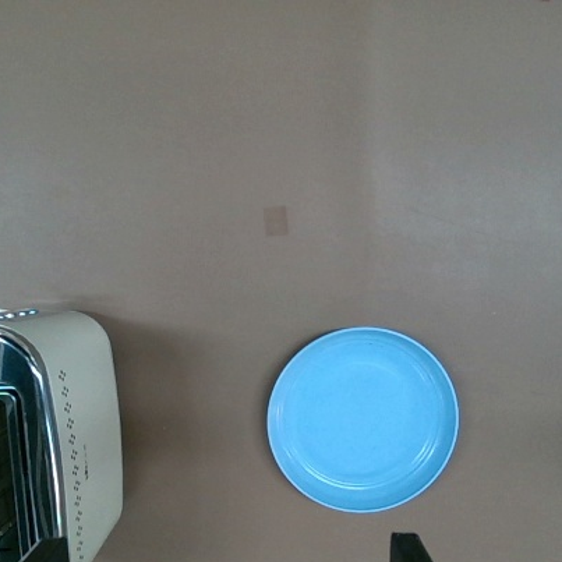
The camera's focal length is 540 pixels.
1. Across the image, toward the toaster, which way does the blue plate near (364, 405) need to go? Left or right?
Left.
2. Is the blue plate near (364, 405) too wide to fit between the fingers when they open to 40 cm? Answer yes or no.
No.
